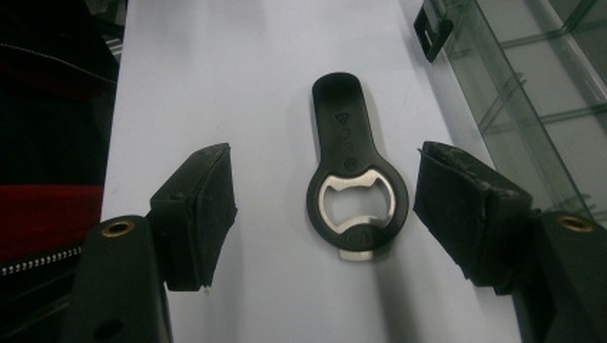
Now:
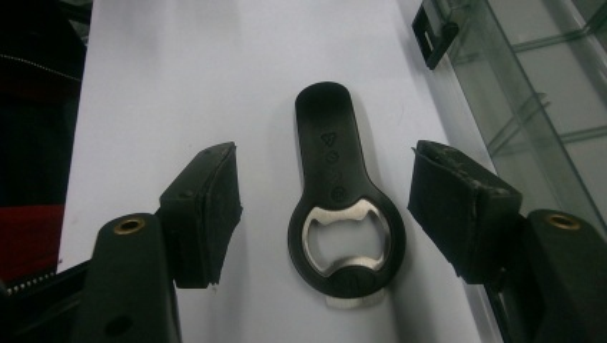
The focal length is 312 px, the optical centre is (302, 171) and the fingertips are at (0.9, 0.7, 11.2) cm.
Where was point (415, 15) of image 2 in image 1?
[417, 15]
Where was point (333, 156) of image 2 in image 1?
[346, 132]
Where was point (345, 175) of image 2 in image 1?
[356, 148]
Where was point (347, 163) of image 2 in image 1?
[357, 138]
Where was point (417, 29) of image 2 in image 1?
[418, 28]
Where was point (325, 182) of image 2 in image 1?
[339, 154]
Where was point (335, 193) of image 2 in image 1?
[347, 163]
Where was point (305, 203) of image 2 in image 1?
[321, 172]
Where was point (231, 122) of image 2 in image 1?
[254, 106]
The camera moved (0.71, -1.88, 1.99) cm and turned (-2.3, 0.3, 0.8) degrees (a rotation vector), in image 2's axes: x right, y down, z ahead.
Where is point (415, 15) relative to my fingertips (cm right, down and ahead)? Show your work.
In image 1: (417, 15)
Lens distortion: small
Without the rotation = (417, 15) rotated by (2.3, -0.3, -0.8) degrees = (415, -2)
Shift in y = -2 - 15 = -17 px
Pixels from centre = -2 - 171 = -173 px
Depth = (focal length × move down - pixels from centre × move ahead) / shift = (312 × (-1.88) - (-173) × 1.99) / (-17) = (-586.56 - (-344.27)) / (-17) = -242.29 / (-17) = 14.3 cm
Right of the camera = (x - centre x) × depth / focal length = (415 - 302) × 14.3 / 312 = 5.2 cm
Down from the camera = (y - centre y) × depth / focal length = (15 - 171) × 14.3 / 312 = -7.2 cm
Offset = (right, down, depth) - fingertips = (5.2, -7.2, 14.3) - (0.9, 0.7, 11.2) = (4.3, -7.9, 3.1) cm
Between the fingers? no
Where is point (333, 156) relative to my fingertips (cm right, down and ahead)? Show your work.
In image 1: (346, 132)
Lens distortion: small
Without the rotation = (346, 132) rotated by (2.3, -0.3, -0.8) degrees = (344, 119)
Shift in y = 119 - 156 = -37 px
Pixels from centre = 119 - 171 = -52 px
Depth = (focal length × move down - pixels from centre × move ahead) / shift = (312 × (-1.88) - (-52) × 1.99) / (-37) = (-586.56 - (-103.48)) / (-37) = -483.08 / (-37) = 13.1 cm
Right of the camera = (x - centre x) × depth / focal length = (333 - 302) × 13.1 / 312 = 1.3 cm
Down from the camera = (y - centre y) × depth / focal length = (156 - 171) × 13.1 / 312 = -0.6 cm
Offset = (right, down, depth) - fingertips = (1.3, -0.6, 13.1) - (0.9, 0.7, 11.2) = (0.4, -1.3, 1.9) cm
Between the fingers? no
